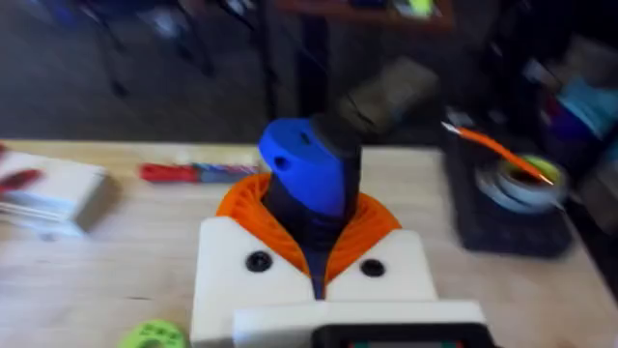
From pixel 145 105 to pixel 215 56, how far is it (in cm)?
62.3

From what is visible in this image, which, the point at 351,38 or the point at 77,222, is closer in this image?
the point at 77,222

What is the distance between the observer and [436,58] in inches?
102.53

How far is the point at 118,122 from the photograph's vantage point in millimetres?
2067

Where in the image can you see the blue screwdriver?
(307,179)

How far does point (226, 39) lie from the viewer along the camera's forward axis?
2626 millimetres

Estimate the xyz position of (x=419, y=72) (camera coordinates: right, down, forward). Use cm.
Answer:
(68.7, -62.1, 228.4)

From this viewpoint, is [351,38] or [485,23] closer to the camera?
[351,38]

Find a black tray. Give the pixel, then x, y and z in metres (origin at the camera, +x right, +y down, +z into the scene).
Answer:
(510,232), at (0.319, 0.103, 0.571)

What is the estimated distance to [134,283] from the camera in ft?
1.80

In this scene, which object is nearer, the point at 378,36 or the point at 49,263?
the point at 49,263

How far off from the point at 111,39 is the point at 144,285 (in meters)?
2.62

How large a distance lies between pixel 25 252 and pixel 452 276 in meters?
0.70

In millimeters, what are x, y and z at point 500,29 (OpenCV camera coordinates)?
(1341, -1000, 2525)

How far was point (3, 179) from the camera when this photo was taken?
0.58m

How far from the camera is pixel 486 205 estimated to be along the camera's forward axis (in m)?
0.60

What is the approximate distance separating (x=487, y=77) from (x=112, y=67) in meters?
2.58

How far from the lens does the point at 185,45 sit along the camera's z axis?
2.55 m

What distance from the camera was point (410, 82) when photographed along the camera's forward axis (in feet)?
7.27
